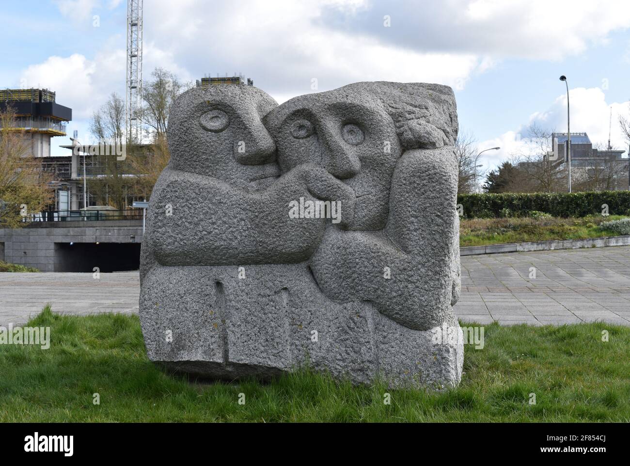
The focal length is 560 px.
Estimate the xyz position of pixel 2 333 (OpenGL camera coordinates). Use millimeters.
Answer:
(-3454, -1112, -6199)

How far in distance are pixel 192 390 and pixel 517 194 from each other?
21641mm

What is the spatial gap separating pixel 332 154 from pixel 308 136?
0.95ft

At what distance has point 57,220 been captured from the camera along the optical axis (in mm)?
32812

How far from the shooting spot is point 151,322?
14.4 ft

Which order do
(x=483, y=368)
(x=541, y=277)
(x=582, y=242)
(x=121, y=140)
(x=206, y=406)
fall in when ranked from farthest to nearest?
(x=121, y=140), (x=582, y=242), (x=541, y=277), (x=483, y=368), (x=206, y=406)

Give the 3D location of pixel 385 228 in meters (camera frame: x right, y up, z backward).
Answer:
(0.54, 0.04, -4.29)

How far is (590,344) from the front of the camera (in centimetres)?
559

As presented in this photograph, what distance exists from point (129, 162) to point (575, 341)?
3490 centimetres

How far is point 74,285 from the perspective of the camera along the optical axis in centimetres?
1195

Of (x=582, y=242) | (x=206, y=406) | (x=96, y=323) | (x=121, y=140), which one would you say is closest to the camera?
(x=206, y=406)

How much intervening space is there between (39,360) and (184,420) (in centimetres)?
229

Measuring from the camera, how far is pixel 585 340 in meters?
5.71

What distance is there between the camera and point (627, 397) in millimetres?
3957

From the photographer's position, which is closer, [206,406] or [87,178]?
[206,406]

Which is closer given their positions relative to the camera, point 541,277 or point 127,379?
point 127,379

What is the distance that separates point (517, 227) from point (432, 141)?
55.6 feet

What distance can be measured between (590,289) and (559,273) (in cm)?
286

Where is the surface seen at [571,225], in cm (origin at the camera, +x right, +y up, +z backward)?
(942, 28, -2061)

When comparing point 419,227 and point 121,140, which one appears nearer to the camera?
point 419,227

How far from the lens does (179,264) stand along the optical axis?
4449 mm

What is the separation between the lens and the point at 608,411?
12.2 feet

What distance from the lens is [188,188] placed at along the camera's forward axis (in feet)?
14.1
